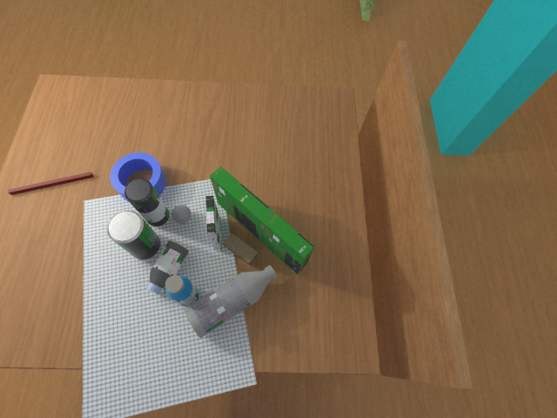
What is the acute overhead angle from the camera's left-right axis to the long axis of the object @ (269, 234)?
Roughly 42°
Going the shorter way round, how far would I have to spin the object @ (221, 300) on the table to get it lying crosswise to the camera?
Roughly 33°
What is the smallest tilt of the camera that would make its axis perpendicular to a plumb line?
Roughly 66°
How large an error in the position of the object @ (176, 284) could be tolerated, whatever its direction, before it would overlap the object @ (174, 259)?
Roughly 16 millimeters
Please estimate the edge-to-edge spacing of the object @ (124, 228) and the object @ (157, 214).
Roughly 12 millimeters
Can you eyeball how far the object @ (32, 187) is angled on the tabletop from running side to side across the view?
Roughly 16°
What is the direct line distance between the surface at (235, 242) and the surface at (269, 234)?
Roughly 104 millimeters
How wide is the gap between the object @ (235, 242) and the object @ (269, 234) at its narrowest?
Roughly 25 millimeters
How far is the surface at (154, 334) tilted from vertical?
Roughly 90°
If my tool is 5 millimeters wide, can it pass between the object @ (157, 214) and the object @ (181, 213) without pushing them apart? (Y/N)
Y
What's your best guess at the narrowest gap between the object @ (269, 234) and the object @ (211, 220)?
Roughly 20 millimeters
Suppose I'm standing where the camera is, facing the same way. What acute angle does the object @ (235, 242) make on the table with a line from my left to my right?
Roughly 36°
